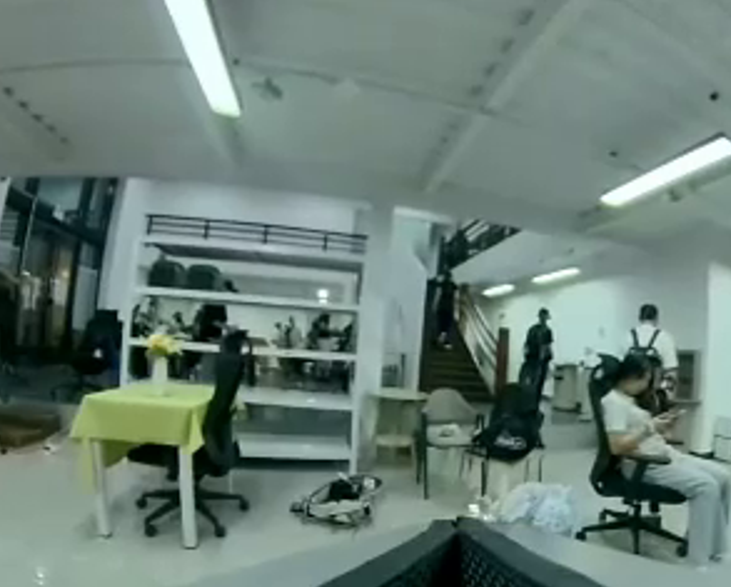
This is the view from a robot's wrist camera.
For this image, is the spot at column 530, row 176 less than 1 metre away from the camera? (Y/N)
N

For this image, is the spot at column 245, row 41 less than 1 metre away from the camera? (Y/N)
N

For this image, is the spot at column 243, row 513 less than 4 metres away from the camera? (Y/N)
Y

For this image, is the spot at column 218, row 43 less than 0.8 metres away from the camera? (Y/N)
N

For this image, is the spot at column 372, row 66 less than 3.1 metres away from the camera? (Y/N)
Y

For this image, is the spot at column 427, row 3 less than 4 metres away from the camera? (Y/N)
Y

